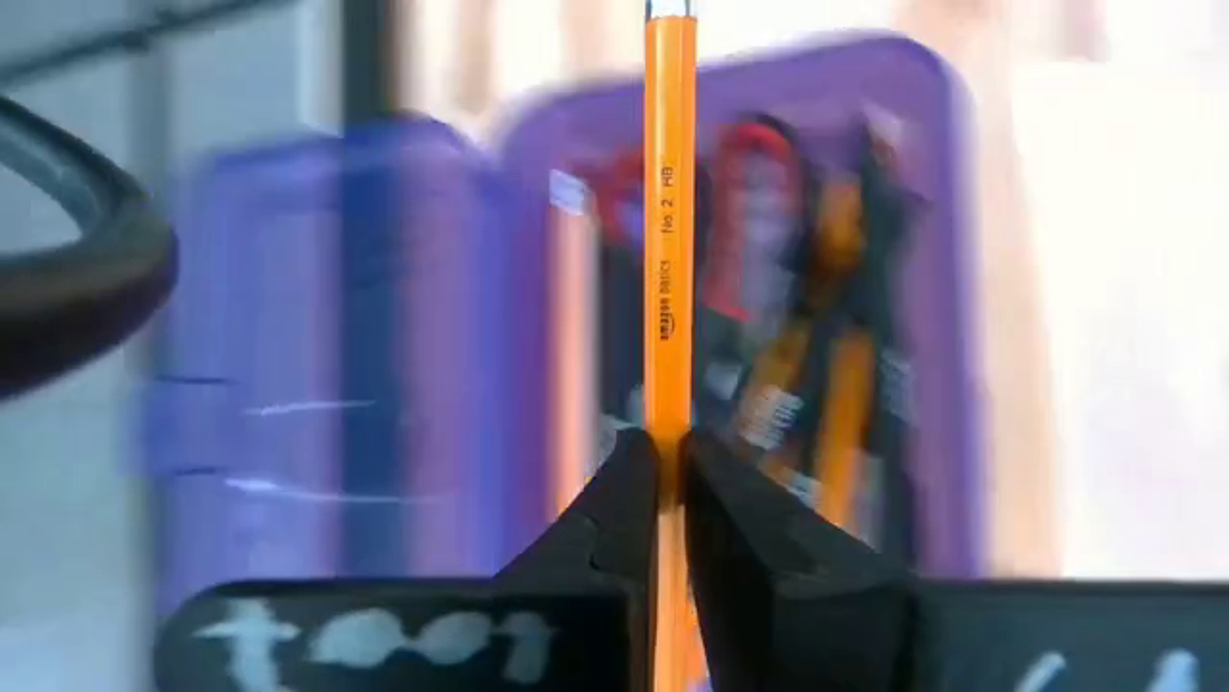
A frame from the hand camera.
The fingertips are 10.4 centimeters off the tabletop.
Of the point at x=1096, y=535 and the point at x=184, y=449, the point at x=184, y=449 is higher.
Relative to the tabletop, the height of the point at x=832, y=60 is 3.1 centimeters.
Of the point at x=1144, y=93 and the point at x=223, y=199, the point at x=1144, y=93 is lower.
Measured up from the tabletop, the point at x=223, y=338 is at 2.1 centimeters.
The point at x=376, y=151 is 2.8 centimeters above the tabletop.
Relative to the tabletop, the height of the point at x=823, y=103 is 1.6 centimeters.
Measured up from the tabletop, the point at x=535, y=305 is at 1.7 centimeters.
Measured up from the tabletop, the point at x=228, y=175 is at 3.5 centimeters.
